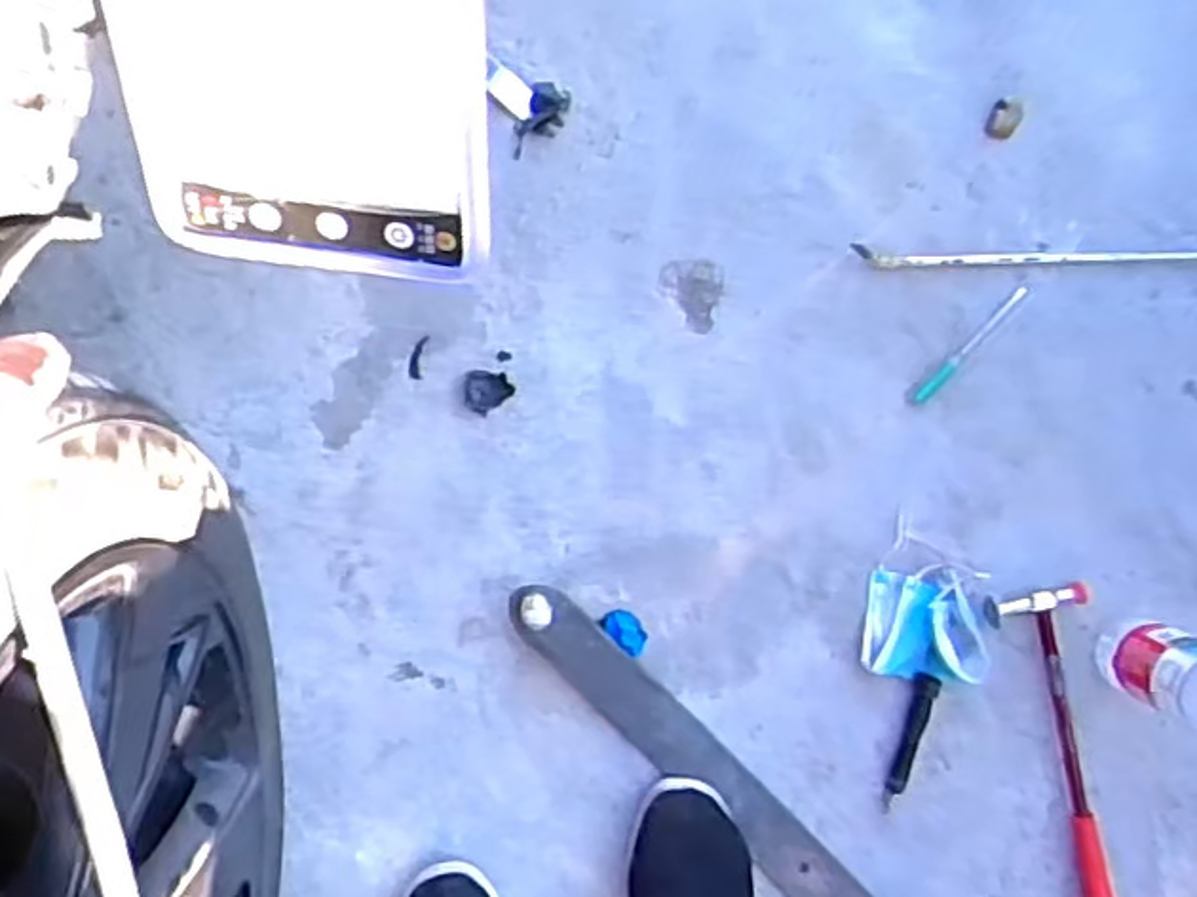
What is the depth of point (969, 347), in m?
0.873
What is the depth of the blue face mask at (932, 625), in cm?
85.9
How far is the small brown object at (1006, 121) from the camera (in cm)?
86.9
